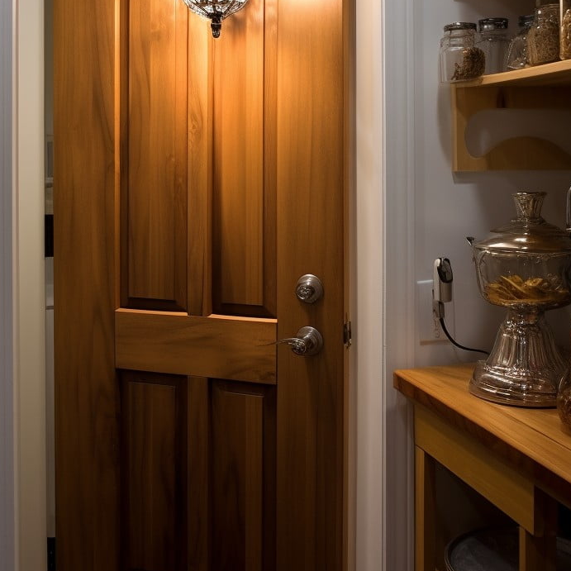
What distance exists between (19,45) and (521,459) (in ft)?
5.36

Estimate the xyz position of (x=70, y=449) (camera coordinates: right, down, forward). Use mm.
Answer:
(-561, 428, 1976)

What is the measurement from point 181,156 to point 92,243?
31cm

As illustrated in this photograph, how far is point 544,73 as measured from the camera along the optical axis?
125cm

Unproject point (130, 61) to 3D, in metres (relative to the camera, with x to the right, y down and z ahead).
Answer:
(-0.38, -0.55, 1.88)

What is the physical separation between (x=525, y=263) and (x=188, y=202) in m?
0.86

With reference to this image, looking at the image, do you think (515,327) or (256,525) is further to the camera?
(256,525)

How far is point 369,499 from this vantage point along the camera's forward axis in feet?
5.58

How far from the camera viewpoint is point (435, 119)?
4.88ft

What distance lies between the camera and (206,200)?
72.8 inches

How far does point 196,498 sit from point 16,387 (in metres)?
0.67

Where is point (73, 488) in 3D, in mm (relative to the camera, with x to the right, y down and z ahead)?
(-555, 534, 1982)

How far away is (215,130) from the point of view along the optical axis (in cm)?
185

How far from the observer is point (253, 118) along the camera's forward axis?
182cm

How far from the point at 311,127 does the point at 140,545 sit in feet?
3.76

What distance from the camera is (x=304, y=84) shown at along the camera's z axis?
1760mm

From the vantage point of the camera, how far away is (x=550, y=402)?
1248 millimetres

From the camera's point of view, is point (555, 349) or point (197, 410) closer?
point (555, 349)

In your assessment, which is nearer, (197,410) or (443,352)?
(443,352)

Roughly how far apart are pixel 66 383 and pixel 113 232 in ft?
1.37

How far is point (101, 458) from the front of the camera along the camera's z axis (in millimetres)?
1961
